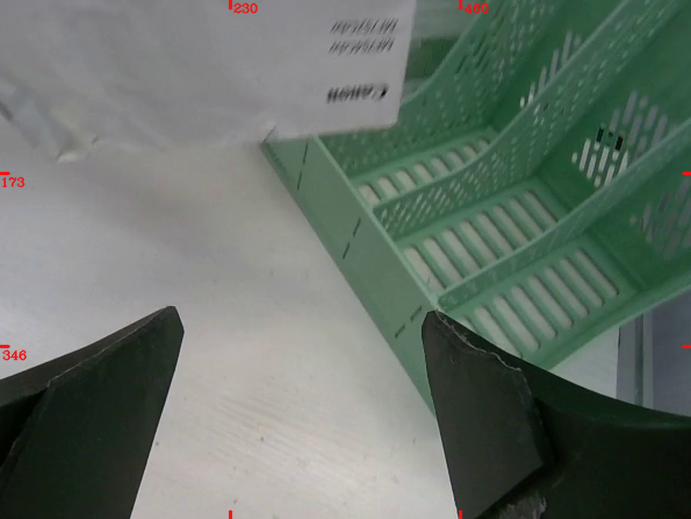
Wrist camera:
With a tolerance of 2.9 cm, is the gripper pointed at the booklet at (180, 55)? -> no
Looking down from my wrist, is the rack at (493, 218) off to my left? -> no
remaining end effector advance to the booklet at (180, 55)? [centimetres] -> approx. 9.7 cm
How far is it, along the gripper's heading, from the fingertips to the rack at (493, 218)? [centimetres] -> approx. 24.8 cm
